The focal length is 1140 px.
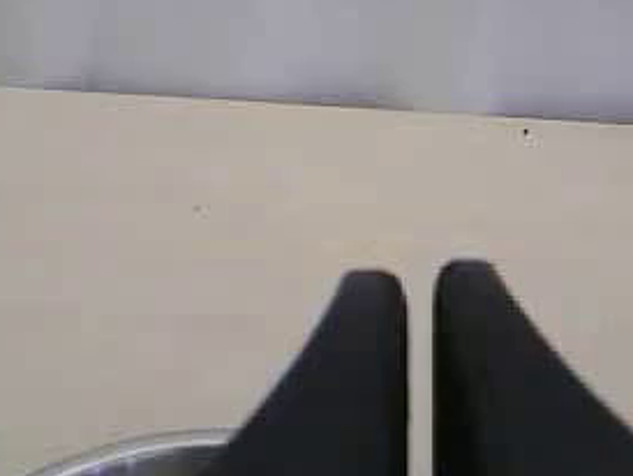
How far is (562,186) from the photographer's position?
648 millimetres

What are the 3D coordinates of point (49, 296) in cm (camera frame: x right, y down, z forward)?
(-12.0, 2.6, 53.1)

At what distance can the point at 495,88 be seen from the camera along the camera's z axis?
719 mm

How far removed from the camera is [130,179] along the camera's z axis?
63.0 cm

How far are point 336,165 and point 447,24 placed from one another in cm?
12.1

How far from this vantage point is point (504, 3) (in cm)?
68.5

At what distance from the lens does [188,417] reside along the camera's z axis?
0.466 meters

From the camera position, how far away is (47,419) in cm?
46.3

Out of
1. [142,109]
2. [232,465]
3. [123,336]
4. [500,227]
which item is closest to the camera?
[232,465]

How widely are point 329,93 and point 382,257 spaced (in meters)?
0.185

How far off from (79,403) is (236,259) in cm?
12.1

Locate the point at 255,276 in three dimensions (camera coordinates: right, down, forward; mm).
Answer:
(-29, 18, 554)

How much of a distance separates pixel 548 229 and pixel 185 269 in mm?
192

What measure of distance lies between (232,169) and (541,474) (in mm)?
572

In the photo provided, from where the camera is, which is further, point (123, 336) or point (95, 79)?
point (95, 79)

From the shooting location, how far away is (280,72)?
0.718 m

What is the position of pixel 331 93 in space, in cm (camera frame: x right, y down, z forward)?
(0.9, -9.2, 72.6)

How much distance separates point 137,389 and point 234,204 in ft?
0.509

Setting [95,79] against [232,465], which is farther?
[95,79]

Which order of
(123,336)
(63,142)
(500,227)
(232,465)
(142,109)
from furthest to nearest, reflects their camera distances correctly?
(142,109), (63,142), (500,227), (123,336), (232,465)

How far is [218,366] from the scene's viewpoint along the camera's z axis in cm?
49.3

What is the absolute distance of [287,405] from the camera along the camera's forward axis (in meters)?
0.090

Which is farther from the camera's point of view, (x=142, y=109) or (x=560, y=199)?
(x=142, y=109)
